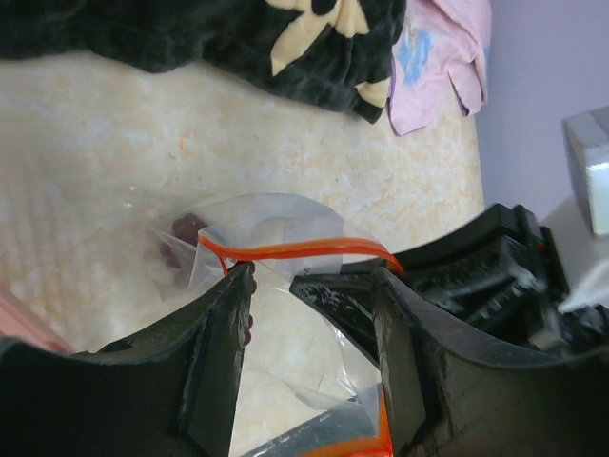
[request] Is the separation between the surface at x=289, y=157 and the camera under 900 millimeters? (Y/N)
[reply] Y.
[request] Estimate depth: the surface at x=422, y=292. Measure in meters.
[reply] Around 0.172 meters.
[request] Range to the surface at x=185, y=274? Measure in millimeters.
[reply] Around 386 millimeters.
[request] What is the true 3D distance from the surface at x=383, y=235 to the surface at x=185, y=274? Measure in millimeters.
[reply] Around 310 millimeters.
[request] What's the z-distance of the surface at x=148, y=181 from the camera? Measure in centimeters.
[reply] Around 36.8 centimeters.
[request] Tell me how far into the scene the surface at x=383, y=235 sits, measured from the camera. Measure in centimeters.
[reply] Around 57.3 centimeters.
